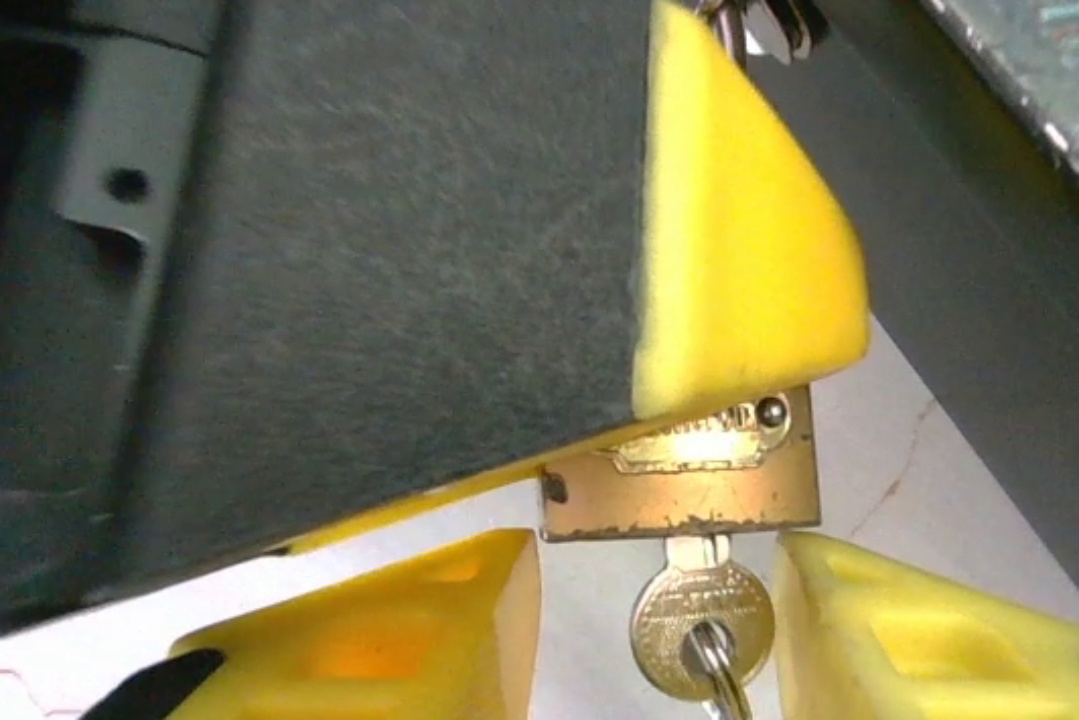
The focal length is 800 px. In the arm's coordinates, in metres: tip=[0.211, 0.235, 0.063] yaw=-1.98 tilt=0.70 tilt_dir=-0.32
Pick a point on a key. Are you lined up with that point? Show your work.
Key: at (700, 619)
Spot straight below the gripper: (656, 568)
Offset right in the image: about 0.006 m
Offset up in the image: about -0.005 m
Image right, in the arm's axes = (cos(yaw), sin(yaw)) = (cos(-1.98), sin(-1.98)) = (-0.398, -0.917)
Image up, in the arm's axes = (-sin(yaw), cos(yaw)) = (0.917, -0.398)
Move = offset right * image right + offset up * image up = 0.006 * (-0.398, -0.917) + (-0.005) * (0.917, -0.398) = (-0.007, -0.004) m
Target = tip + move = (0.211, 0.235) + (-0.007, -0.004) = (0.204, 0.231) m
Length of the move = sqrt((-0.007)^2 + (-0.004)^2) = 0.008 m
Lined up (within 0.02 m)? 0.008 < 0.02, so yes
